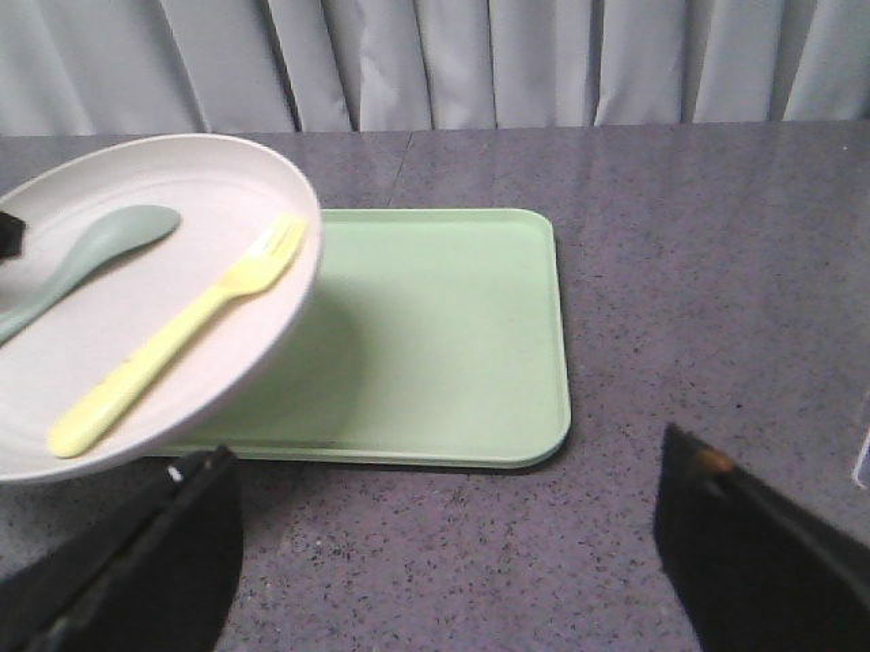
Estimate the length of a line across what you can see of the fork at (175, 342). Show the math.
Actual span ≈ 16.3 cm
Edges: (53, 454), (306, 223)
Span in the image = √((306 - 53)² + (454 - 223)²) = 343 px
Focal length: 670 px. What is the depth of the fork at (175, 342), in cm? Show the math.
Depth = focal length · actual span / span in the image = 670 · 16.3 / 343 = 31.8 cm
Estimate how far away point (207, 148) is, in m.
0.403
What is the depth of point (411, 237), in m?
0.535
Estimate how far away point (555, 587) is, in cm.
29.4
